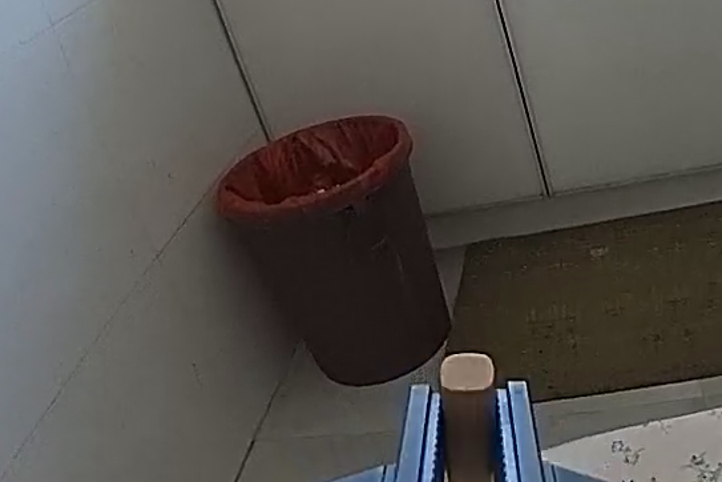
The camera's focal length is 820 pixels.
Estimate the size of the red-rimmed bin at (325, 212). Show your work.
Actual size ≈ 36.8 cm
Edge pixels: (305, 128), (359, 385)
Size in pixels = √((359 - 305)² + (385 - 128)²) = 263 px
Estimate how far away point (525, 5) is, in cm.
108.4
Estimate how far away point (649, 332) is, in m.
1.035
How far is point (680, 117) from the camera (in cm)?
114.5
